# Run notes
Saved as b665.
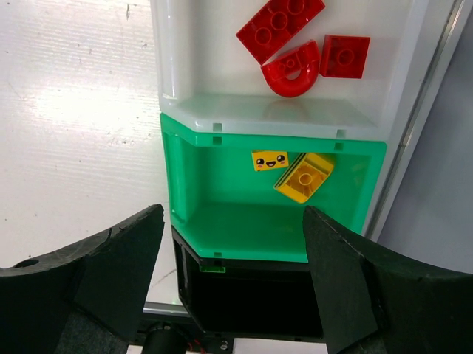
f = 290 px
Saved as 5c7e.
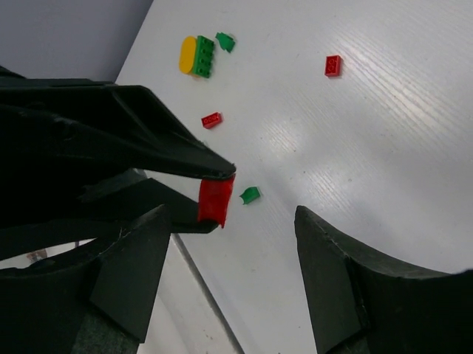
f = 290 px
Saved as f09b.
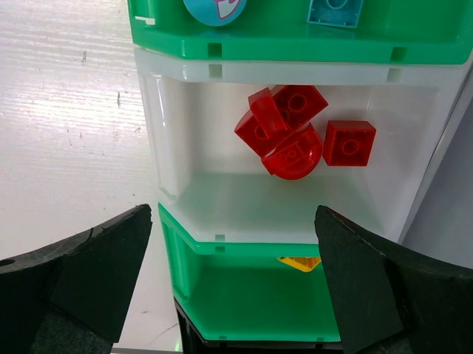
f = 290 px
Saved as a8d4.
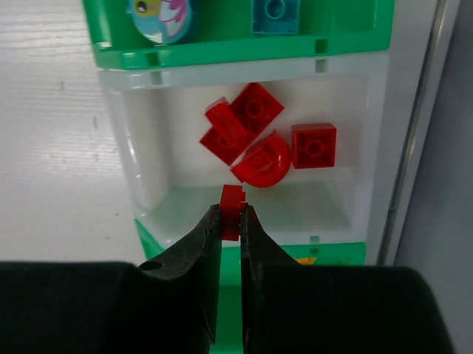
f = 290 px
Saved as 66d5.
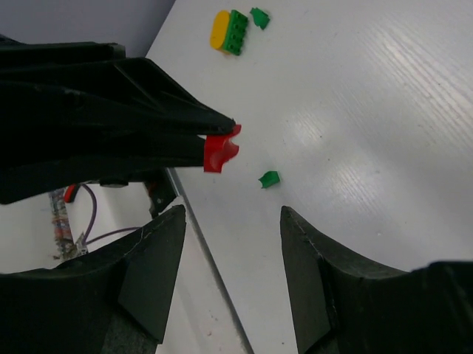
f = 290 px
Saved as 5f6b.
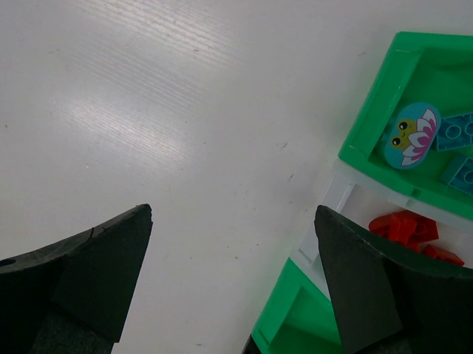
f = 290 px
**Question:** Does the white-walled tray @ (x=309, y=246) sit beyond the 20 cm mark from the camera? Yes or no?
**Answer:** yes

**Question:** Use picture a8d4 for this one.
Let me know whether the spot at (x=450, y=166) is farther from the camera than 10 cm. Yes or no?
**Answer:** yes

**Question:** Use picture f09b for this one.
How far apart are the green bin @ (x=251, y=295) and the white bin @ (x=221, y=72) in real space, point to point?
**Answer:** about 23.0 cm

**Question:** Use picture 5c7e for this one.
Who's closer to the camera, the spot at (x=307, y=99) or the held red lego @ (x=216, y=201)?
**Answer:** the held red lego @ (x=216, y=201)

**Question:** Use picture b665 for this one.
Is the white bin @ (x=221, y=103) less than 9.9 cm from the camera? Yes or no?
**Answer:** no

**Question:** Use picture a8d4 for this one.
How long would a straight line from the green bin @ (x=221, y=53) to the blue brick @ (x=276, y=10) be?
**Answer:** about 6.8 cm

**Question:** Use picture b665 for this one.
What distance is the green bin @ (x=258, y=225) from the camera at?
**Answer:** about 29.6 cm

